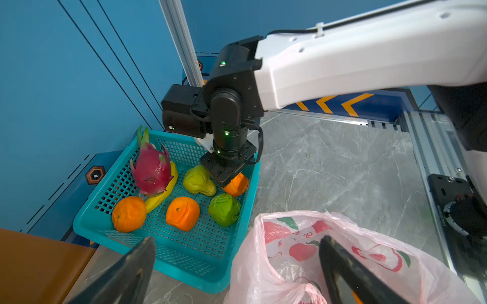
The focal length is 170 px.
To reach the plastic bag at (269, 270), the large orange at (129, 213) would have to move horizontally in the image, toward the right.
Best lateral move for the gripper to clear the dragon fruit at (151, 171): right.
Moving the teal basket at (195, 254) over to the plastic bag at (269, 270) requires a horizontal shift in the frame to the right.
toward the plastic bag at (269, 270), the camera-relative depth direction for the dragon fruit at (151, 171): closer
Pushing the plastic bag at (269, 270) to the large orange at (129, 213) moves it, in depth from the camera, farther
